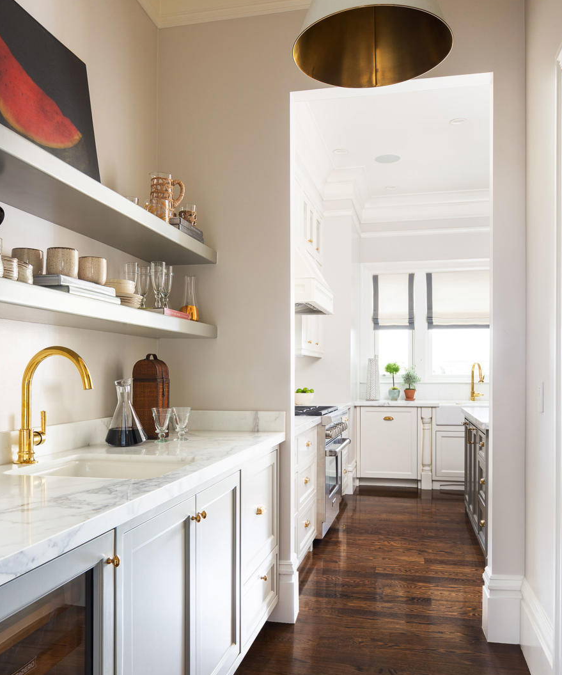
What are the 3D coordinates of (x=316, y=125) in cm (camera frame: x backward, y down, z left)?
(-435, -158, -26)

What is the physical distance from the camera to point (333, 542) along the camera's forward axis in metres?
3.94

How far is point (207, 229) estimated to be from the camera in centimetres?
285

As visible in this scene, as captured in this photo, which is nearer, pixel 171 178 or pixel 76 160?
pixel 76 160

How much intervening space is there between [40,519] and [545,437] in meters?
1.78

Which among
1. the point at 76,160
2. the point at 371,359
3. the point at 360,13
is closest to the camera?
the point at 360,13

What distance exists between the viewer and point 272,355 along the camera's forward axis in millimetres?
2749

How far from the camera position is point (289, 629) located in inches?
102

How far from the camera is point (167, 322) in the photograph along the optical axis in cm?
227

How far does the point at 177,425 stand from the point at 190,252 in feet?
2.48

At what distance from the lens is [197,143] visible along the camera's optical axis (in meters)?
2.87

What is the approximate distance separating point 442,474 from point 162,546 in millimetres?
4758

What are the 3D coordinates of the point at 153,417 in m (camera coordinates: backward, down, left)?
(-2.28, 0.32, 0.50)

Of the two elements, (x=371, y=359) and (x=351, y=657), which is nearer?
(x=351, y=657)

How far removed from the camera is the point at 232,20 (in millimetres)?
2854

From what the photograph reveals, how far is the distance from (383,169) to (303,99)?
2698mm

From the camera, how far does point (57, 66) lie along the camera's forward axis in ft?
6.84

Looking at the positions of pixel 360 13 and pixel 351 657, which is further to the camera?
pixel 351 657

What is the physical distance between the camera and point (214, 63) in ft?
9.41

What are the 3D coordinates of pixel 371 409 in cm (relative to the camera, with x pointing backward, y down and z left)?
(-586, 73, -92)

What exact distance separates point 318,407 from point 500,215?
2412 mm

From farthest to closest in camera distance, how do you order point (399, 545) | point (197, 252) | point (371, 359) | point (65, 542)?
point (371, 359), point (399, 545), point (197, 252), point (65, 542)

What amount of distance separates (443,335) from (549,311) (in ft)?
15.0
